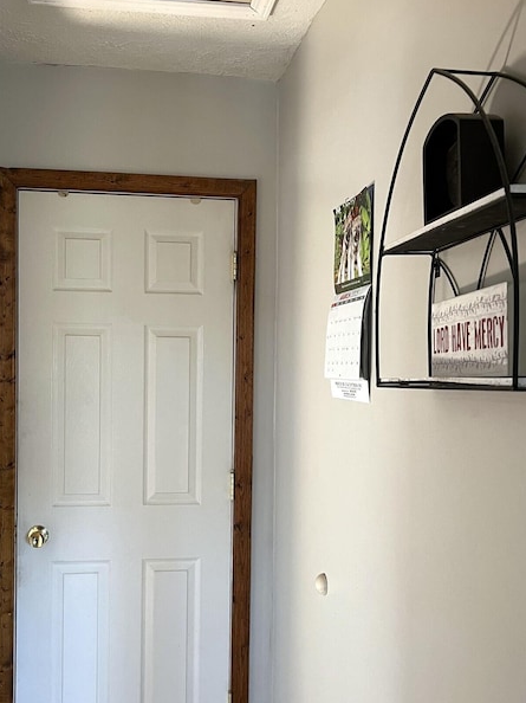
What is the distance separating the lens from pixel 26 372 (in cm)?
226

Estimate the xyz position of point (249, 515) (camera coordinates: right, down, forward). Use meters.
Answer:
(-0.04, 0.53, 2.37)

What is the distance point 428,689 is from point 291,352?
1160 mm

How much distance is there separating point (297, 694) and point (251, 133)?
5.63ft

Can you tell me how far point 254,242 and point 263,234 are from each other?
0.13ft

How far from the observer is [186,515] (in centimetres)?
235

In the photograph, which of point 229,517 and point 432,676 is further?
point 229,517

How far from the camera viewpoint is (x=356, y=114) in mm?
1642

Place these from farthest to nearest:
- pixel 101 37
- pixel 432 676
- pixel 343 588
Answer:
pixel 101 37 → pixel 343 588 → pixel 432 676

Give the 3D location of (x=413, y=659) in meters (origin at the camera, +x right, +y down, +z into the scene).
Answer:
(0.26, 0.53, 1.26)

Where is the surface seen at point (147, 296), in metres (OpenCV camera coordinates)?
(-0.37, -0.17, 2.34)

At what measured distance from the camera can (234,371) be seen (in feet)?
7.81

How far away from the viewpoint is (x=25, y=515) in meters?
2.24

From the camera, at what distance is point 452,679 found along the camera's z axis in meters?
1.12

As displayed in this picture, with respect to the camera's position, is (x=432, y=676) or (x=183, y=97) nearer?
(x=432, y=676)

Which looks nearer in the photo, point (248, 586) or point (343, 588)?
point (343, 588)

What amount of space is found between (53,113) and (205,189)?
1.70 ft

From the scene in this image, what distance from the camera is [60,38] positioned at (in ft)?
6.92

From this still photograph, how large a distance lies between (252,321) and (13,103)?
99cm

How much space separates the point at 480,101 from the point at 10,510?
5.85 feet

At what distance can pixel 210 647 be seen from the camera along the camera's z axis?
7.71 feet

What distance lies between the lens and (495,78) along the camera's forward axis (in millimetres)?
1048

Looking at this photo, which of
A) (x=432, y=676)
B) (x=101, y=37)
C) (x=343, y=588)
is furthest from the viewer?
(x=101, y=37)
